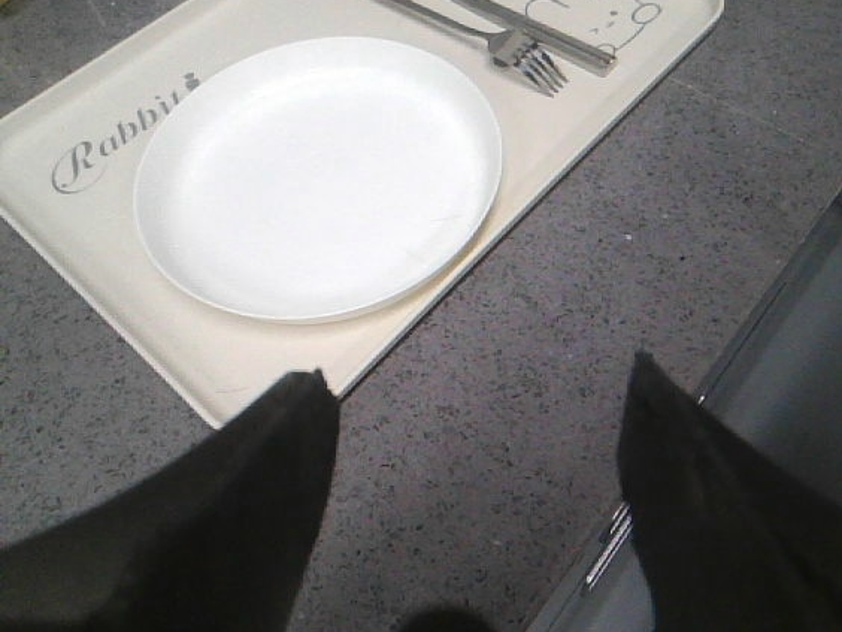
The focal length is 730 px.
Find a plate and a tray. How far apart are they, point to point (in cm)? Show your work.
Plate: pixel (317, 181), depth ≈ 38.4 cm
Tray: pixel (75, 144), depth ≈ 41.2 cm
Difference in the image plane ≈ 14.2 cm
Depth difference = 41.2 − 38.4 = 2.8 cm
Distance = √(difference in the image plane² + depth difference²) = √(14.2² + 2.8²) = 14.5 cm
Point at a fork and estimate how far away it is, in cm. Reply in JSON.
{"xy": [515, 50], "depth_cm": 42.4}
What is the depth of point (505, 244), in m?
0.36
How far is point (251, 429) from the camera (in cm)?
9.4
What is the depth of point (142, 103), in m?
0.43
